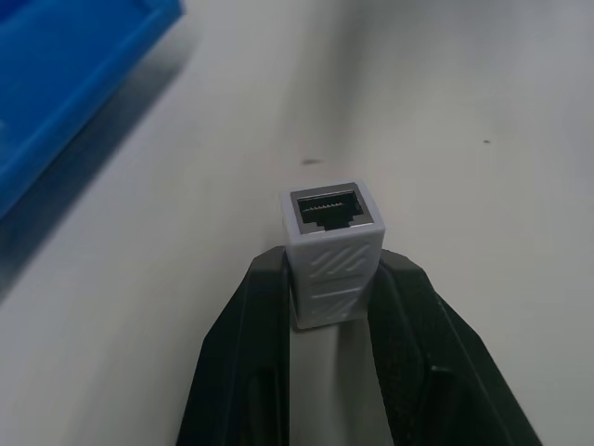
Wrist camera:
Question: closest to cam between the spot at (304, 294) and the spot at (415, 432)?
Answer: The spot at (415, 432).

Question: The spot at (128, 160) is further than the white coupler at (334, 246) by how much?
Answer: Approximately 6.0 cm.

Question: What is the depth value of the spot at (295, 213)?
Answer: Approximately 8.3 cm.

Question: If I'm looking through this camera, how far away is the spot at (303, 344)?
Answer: Approximately 9.6 cm.

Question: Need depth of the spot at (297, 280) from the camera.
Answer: Approximately 8.4 cm.

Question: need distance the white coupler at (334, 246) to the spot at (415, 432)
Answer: Approximately 3.8 cm.

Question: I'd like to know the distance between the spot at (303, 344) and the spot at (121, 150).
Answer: Approximately 10.3 cm.

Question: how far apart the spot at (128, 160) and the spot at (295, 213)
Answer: Approximately 8.7 cm.

